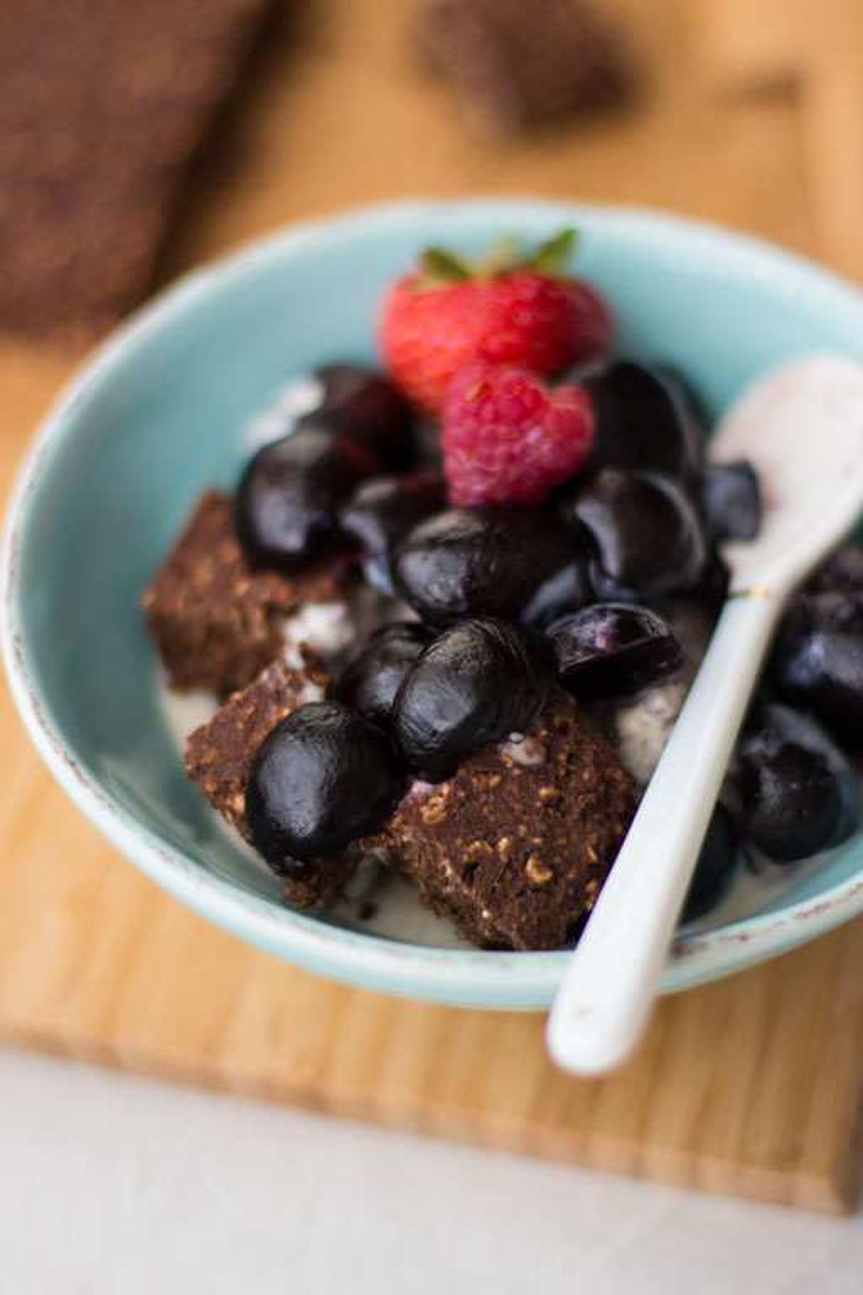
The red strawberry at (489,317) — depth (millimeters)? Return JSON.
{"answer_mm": 262}
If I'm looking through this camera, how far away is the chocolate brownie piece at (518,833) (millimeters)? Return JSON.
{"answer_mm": 221}
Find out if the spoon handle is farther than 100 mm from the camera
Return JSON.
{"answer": true}
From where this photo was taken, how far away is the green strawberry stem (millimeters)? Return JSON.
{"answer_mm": 271}
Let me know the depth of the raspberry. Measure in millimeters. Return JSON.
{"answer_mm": 238}
